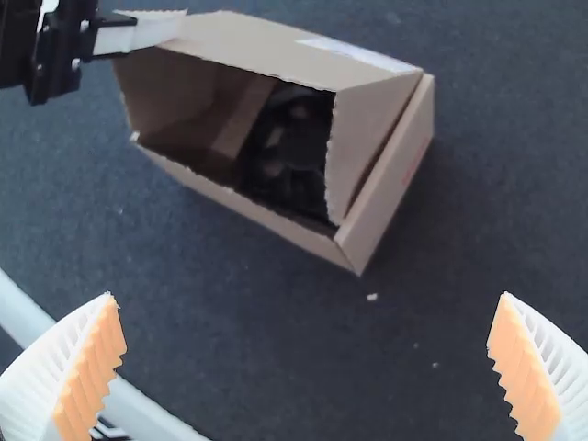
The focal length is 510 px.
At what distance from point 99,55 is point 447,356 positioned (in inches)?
11.68

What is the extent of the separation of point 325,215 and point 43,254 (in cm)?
28.8

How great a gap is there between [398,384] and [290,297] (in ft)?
0.338

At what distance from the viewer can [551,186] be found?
0.348 meters

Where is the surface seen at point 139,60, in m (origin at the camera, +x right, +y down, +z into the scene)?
(-0.108, -0.114, 0.304)

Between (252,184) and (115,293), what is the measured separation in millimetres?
155

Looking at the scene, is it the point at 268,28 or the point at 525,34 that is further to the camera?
the point at 525,34

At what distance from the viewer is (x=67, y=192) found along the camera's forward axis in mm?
456

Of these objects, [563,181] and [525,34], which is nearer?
[563,181]

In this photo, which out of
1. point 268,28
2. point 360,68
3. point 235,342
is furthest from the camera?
point 235,342

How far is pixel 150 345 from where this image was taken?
0.389 metres

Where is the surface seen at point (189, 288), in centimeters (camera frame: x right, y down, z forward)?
(-8.9, 4.5, 39.5)

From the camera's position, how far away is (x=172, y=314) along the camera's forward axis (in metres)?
0.392

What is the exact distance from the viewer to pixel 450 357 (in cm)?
33.3

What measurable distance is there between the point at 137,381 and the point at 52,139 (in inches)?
11.15

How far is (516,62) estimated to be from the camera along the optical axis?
38.4cm

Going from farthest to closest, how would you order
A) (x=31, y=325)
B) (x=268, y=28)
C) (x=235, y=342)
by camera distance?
1. (x=31, y=325)
2. (x=235, y=342)
3. (x=268, y=28)

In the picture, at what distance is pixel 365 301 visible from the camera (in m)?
0.359

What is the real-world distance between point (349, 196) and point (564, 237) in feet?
0.586

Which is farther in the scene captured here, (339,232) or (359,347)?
(359,347)

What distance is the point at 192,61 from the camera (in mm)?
355

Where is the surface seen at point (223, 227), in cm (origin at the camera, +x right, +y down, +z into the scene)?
(-6.2, -0.3, 40.3)

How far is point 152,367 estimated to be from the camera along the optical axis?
1.259ft
